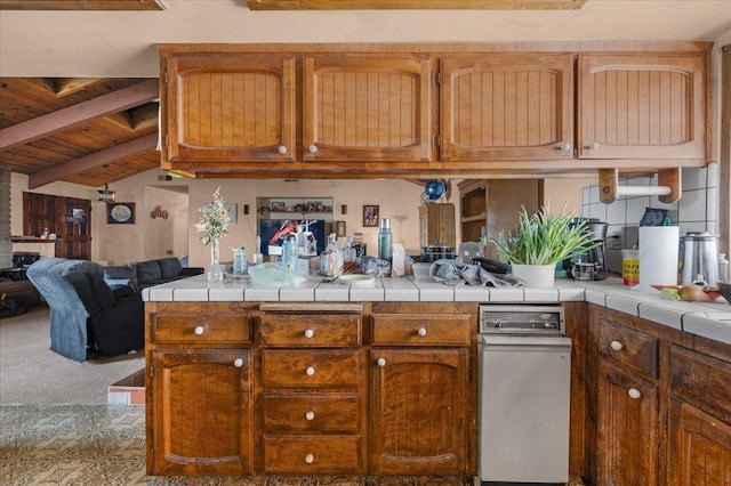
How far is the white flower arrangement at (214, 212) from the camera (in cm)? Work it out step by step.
Edge pixels: (215, 189), (215, 244)
True size ≈ 27.3 cm
Apparent size = 244 − 189 = 55 px
Focal length ≈ 400 px
Distance from the camera = focal length × true size ÷ apparent size = 400 × 27.3 ÷ 55 = 198.5 cm
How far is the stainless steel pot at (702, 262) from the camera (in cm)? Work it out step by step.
Edge pixels: (706, 231), (706, 285)
True size ≈ 22.1 cm
Apparent size = 285 − 231 = 54 px
Distance from the camera = focal length × true size ÷ apparent size = 400 × 22.1 ÷ 54 = 163.7 cm
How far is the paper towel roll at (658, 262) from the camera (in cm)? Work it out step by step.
Edge pixels: (650, 226), (650, 292)
True size ≈ 27.2 cm
Apparent size = 292 − 226 = 66 px
Distance from the camera = focal length × true size ÷ apparent size = 400 × 27.2 ÷ 66 = 164.8 cm
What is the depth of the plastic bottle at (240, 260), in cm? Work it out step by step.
Edge pixels: (239, 247), (239, 274)
True size ≈ 14.9 cm
Apparent size = 274 − 247 = 27 px
Distance from the camera = focal length × true size ÷ apparent size = 400 × 14.9 ÷ 27 = 220.7 cm
